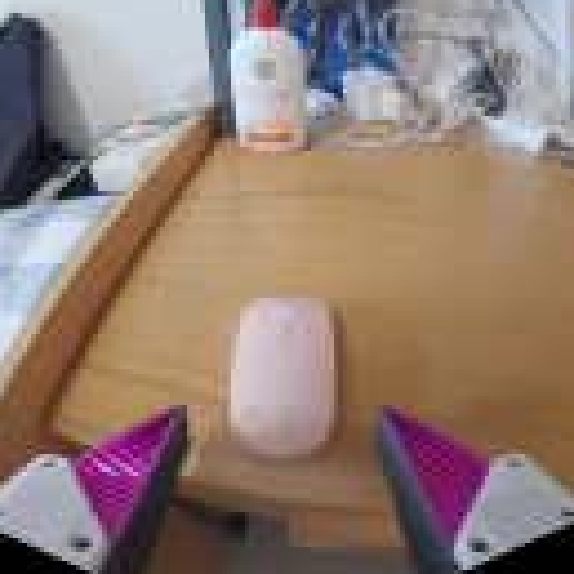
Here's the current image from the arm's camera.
Q1. Which is the closer of the two, the surface at (416,358) or the surface at (2,269)?
A1. surface at (416,358)

Q2. the depth at the surface at (113,500) in centimetres? Leave out the unit.
A2. 8.4

Q3. How far is the surface at (335,264) beyond the surface at (55,411) as seen from the camera in centimetres? Leave out the unit.
A3. 8.8

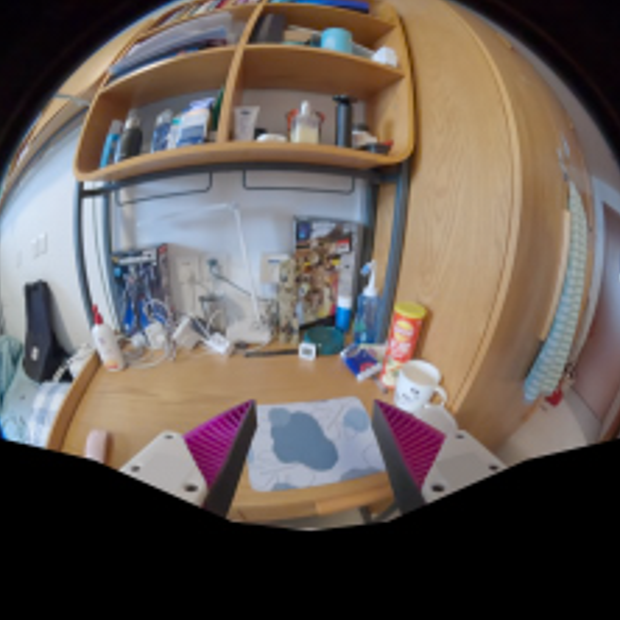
Q4. Which is the closer of the two, the surface at (370,266) or the surface at (434,389)?
A4. surface at (434,389)

Q5. the depth at the surface at (233,141) in centimetres? Leave out the unit.
A5. 41.8

